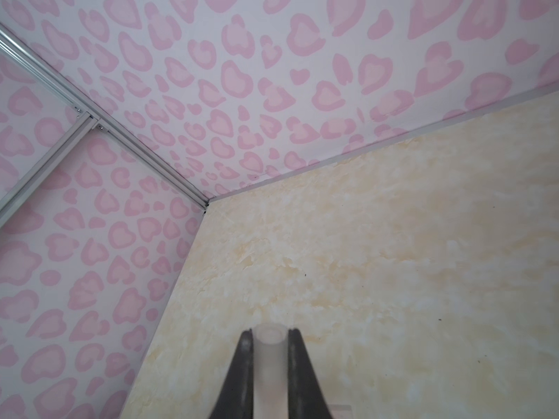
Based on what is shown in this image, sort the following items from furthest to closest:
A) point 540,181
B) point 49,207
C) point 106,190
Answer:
point 106,190
point 49,207
point 540,181

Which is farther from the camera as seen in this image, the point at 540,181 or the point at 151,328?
the point at 151,328

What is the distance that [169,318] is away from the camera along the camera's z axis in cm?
58.9

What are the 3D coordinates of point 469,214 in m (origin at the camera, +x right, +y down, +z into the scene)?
(0.257, 0.006, 0.332)

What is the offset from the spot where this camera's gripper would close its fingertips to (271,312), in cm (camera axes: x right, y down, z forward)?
(-0.9, 12.6, 33.3)

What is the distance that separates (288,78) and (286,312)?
412 millimetres

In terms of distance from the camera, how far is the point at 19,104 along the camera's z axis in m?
0.512

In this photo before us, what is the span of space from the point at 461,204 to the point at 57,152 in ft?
2.683

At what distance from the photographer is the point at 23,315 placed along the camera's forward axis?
47.1 cm

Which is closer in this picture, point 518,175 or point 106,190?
point 518,175

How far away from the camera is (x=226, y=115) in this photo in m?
0.557

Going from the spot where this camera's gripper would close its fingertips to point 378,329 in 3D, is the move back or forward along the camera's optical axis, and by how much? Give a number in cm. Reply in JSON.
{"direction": "forward", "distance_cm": 22.5}

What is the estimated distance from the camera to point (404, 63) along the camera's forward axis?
0.402 m

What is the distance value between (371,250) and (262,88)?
364 millimetres

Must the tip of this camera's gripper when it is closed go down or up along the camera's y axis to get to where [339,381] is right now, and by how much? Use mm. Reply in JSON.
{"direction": "down", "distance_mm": 161}

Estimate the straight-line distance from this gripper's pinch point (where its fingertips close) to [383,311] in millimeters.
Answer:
287

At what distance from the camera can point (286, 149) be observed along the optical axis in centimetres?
60.0

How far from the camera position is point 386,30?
0.372 meters

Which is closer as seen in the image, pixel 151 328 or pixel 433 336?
pixel 433 336

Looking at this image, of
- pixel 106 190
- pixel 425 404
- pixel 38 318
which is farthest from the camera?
pixel 106 190

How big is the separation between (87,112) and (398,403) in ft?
2.763

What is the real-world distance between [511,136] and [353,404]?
410mm

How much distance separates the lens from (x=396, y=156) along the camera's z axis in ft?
1.487

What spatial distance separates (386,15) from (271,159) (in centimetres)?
36.2

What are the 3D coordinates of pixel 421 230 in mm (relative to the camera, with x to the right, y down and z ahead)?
(207, 30, 355)

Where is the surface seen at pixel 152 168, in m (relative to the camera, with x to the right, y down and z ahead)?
(-0.408, -0.122, 0.732)

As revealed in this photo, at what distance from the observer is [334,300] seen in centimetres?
37.3
